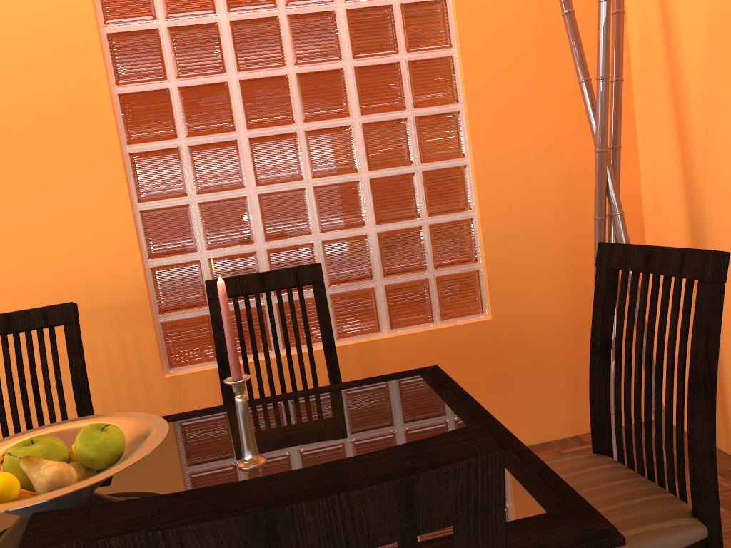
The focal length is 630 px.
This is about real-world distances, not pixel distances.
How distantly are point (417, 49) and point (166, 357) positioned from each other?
1.26 meters

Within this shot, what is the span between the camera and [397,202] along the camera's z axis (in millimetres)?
2062

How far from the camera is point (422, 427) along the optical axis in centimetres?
100

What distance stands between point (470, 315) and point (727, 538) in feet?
3.10

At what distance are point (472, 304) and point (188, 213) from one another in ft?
3.19

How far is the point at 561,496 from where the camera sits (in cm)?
73

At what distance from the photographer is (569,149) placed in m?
2.12

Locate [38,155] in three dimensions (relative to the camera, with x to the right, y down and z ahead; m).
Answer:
(-0.96, -0.35, 1.86)

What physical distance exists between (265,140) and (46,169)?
0.65 metres

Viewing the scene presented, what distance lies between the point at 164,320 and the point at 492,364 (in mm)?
1091

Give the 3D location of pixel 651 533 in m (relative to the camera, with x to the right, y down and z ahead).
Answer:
(0.42, 0.38, 0.92)

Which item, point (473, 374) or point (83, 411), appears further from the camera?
point (473, 374)

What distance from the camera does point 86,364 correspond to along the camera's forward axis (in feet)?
6.38

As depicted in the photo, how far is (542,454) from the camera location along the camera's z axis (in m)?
2.13

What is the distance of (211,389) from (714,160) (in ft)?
5.43

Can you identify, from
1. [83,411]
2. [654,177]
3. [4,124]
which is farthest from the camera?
[654,177]

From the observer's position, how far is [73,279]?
6.27 feet

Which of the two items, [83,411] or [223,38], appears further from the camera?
[223,38]

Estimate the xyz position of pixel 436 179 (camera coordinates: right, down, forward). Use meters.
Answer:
(0.23, -0.31, 2.08)

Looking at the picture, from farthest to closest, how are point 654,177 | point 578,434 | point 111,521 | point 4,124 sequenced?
1. point 578,434
2. point 654,177
3. point 4,124
4. point 111,521

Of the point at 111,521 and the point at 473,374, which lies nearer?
the point at 111,521

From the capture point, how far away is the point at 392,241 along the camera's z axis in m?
2.08

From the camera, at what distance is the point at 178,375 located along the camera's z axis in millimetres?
1995
